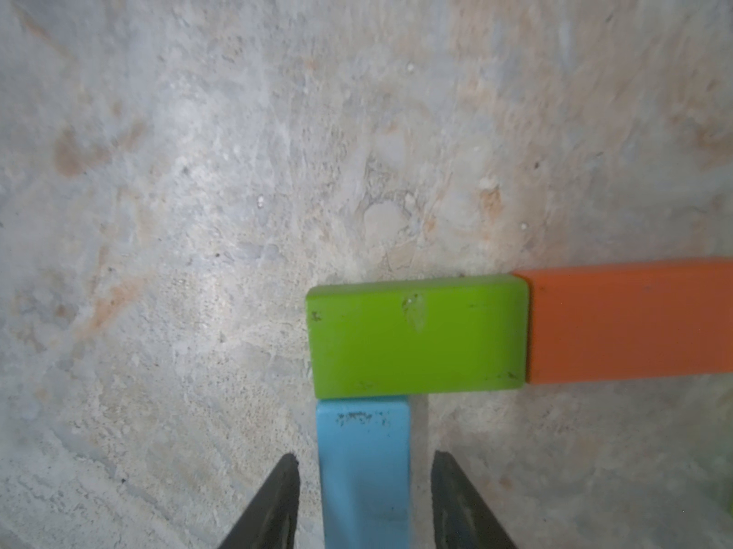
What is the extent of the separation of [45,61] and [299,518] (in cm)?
16.3

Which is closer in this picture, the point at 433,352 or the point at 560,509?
the point at 433,352

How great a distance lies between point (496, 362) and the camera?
86 millimetres

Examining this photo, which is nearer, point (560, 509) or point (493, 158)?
point (493, 158)

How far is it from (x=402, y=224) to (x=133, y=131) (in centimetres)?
8.6

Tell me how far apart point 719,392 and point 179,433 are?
195 mm

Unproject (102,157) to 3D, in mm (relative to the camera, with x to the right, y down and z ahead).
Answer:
(-81, -33, 96)

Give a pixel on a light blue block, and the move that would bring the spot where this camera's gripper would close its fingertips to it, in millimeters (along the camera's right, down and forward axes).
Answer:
[364,427], offset (-1, -12, -2)

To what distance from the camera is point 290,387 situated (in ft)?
0.35

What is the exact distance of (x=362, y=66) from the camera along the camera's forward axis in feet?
0.30

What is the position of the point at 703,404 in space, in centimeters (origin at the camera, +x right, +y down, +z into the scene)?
(12.1, 4.4, 10.9)

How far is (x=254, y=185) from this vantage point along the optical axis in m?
0.10

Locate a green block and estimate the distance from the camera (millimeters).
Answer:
(416,337), 85 millimeters

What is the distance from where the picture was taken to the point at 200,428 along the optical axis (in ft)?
0.36

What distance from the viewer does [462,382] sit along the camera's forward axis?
8.7 cm

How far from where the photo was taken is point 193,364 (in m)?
0.11

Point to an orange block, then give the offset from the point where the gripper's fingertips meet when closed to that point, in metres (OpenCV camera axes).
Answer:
(642, 323), offset (0.076, -0.043, -0.008)

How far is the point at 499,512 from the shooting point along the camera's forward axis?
116 millimetres

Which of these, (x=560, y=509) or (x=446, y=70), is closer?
(x=446, y=70)
